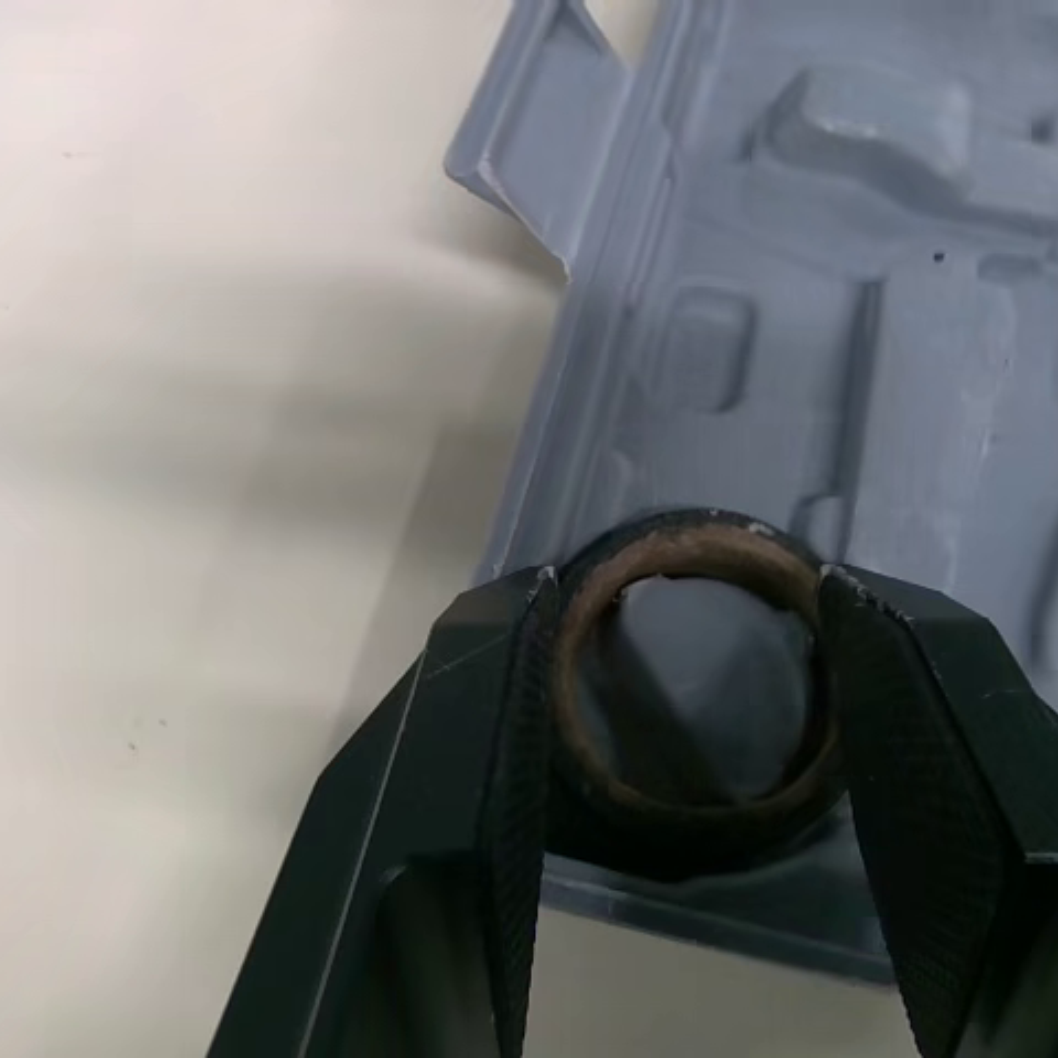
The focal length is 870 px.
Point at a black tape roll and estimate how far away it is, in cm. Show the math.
Pixel: (668, 838)
Opposite edges: (673, 512), (709, 871)
Apparent span = √((709 - 673)² + (871 - 512)²) = 361 px
Real span ≈ 4.2 cm
Distance from the camera = focal length · real span / apparent span = 870 · 4.2 / 361 = 10.1 cm
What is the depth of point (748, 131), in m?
0.14
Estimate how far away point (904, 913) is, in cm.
7.3
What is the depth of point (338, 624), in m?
0.12
